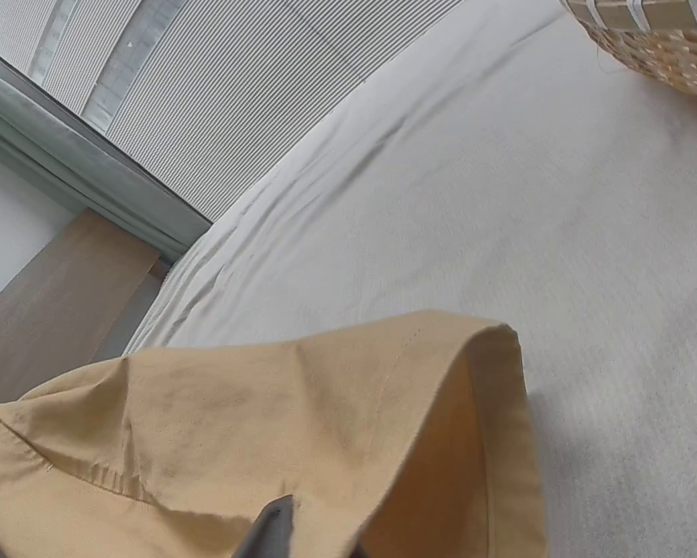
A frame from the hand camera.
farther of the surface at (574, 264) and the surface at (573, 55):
the surface at (573, 55)
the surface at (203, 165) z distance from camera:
130.8 centimetres
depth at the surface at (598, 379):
11.1 centimetres
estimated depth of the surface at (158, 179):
134.1 centimetres
